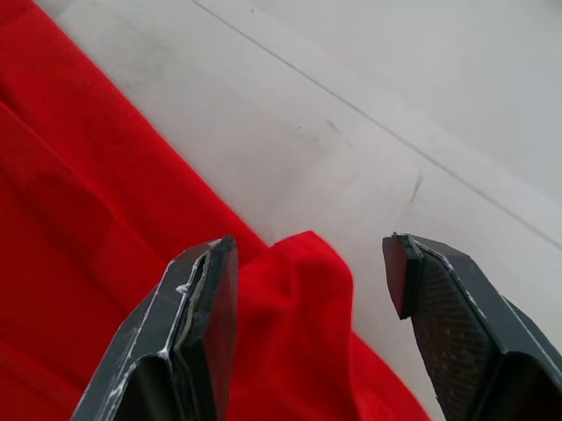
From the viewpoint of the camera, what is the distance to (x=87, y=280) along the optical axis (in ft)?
0.415

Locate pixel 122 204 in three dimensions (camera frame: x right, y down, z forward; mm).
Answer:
(-65, -2, 140)

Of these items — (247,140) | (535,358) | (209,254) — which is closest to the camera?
(535,358)

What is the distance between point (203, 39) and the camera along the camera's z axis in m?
0.179

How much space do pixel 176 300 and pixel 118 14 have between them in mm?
176

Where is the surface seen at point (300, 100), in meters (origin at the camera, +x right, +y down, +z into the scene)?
(0.010, -0.057, 0.178)

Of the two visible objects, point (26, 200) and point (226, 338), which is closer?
point (226, 338)

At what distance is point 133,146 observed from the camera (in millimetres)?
148

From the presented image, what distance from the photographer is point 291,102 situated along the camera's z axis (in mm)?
177

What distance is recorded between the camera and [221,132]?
0.164 metres

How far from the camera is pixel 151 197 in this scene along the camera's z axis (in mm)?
143

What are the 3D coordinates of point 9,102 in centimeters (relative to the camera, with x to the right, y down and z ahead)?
(-11.8, -4.7, 14.7)

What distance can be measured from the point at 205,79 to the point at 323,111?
6.2 cm

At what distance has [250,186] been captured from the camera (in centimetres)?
15.7

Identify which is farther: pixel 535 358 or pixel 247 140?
pixel 247 140

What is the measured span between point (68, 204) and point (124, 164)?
0.088ft

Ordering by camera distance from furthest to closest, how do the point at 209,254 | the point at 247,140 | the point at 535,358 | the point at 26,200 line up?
the point at 247,140 > the point at 26,200 > the point at 209,254 > the point at 535,358

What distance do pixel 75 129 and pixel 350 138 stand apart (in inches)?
5.04

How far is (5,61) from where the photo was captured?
152 millimetres

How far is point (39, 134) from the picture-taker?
0.143 meters

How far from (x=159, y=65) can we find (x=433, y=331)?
0.548ft

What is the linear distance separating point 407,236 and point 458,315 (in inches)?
1.11

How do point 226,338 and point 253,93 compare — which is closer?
point 226,338
